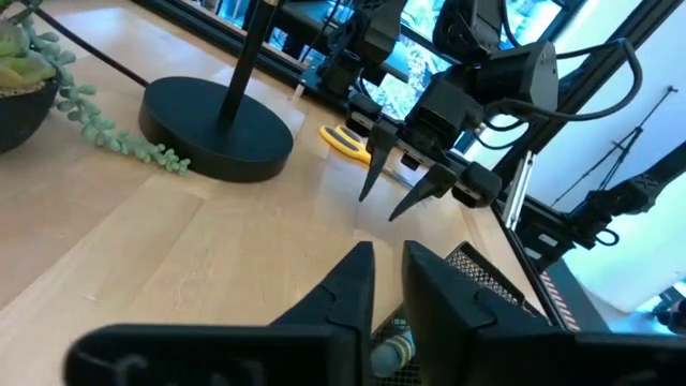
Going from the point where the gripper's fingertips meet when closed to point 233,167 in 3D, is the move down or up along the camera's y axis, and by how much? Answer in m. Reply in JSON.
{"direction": "up", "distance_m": 0.045}

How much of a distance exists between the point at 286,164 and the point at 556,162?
2721 millimetres

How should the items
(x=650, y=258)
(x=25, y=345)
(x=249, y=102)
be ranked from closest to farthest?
(x=25, y=345) < (x=249, y=102) < (x=650, y=258)

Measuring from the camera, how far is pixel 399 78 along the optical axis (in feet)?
2.829

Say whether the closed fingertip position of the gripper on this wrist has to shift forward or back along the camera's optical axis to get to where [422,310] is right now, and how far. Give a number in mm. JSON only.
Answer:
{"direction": "back", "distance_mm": 33}

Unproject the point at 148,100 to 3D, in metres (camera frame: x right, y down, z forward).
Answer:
(-0.180, -0.088, 0.314)

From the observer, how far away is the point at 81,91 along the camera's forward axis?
0.841 ft

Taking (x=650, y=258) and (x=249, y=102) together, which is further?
(x=650, y=258)

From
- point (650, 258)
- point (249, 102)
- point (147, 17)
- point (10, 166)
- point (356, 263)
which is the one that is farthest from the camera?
point (650, 258)

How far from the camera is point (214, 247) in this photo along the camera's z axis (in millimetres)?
262

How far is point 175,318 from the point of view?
20.6 cm

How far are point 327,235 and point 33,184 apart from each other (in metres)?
0.224

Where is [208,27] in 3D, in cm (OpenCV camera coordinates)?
(-22.8, -27.9, 56.9)

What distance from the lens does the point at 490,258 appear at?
479 mm

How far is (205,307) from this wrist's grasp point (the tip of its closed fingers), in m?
0.159

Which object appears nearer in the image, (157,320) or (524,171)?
(157,320)

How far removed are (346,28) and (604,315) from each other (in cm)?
231.1

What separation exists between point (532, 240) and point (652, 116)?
231.6cm

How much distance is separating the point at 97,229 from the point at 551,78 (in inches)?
16.83

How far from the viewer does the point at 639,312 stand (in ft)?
7.177

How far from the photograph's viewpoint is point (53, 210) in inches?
8.57

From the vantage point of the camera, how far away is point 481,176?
0.368 m

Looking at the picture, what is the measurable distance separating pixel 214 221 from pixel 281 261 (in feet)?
0.206

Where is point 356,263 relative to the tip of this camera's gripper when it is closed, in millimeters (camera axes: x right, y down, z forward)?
(-8, -2, -23)

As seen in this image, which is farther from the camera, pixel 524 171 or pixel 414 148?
pixel 524 171

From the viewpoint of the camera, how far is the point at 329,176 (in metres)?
0.433

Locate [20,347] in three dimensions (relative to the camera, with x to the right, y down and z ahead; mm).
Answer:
(-151, 71, 160)
